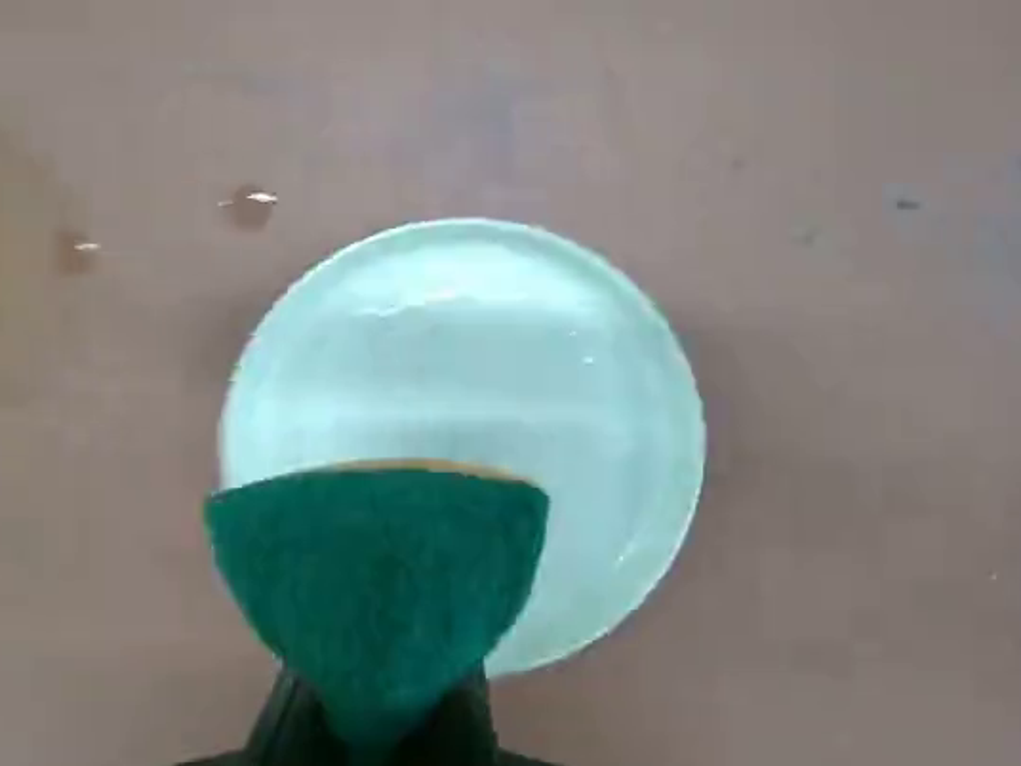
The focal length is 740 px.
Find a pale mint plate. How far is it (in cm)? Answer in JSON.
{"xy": [473, 342], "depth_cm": 28.2}
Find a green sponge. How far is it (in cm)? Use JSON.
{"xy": [380, 576], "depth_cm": 12.5}
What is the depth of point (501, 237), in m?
0.26
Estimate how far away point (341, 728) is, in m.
0.12
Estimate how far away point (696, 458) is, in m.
0.28
